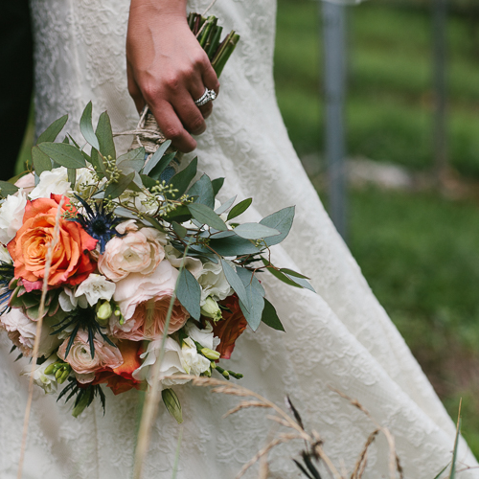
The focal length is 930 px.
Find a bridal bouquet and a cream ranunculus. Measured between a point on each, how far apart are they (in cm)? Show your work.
Bridal bouquet: at (117, 263), depth ≈ 81.3 cm
Cream ranunculus: at (132, 251), depth ≈ 81.2 cm
Gap in the image plane ≈ 1.7 cm
Depth gap = 81.3 - 81.2 = 0.1 cm
Distance = √(gap in the image plane² + depth gap²) = √(1.7² + 0.1²) = 1.7 cm
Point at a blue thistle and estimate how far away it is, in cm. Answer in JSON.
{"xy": [98, 223], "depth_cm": 83.9}
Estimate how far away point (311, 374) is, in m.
0.989
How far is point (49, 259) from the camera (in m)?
0.782
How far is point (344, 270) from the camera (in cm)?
104.1
